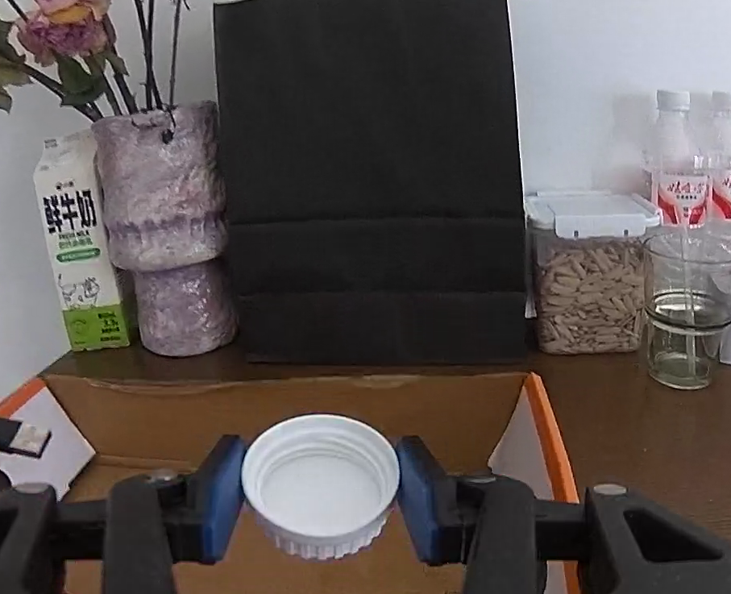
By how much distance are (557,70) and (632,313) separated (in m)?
0.241

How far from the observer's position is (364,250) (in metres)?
0.512

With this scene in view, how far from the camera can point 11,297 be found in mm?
742

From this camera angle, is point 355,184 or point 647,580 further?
point 355,184

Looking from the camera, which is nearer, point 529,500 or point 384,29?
point 529,500

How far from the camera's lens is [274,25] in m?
0.474

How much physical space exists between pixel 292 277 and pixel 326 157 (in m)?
0.111

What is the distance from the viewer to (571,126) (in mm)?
550

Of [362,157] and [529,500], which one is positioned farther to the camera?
[362,157]

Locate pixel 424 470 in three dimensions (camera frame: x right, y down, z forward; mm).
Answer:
(12, 34, 113)

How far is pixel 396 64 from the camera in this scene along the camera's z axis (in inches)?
18.17

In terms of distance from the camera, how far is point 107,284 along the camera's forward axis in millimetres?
593

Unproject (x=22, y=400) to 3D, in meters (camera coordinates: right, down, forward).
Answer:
(-0.231, 0.070, 0.353)

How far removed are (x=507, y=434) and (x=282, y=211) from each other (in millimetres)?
280

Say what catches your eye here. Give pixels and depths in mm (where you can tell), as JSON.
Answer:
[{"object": "open cardboard box", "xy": [288, 412]}, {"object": "brown table", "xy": [724, 468], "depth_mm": 331}, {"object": "flat usb plug", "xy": [18, 438], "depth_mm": 154}, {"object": "white bottle cap", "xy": [318, 484], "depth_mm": 127}, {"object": "black paper bag", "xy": [373, 162], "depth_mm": 489}, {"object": "milk carton", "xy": [83, 259], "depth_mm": 582}]

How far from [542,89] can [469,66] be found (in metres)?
0.138

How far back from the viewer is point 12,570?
0.060m

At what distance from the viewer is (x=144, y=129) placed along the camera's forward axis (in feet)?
1.622
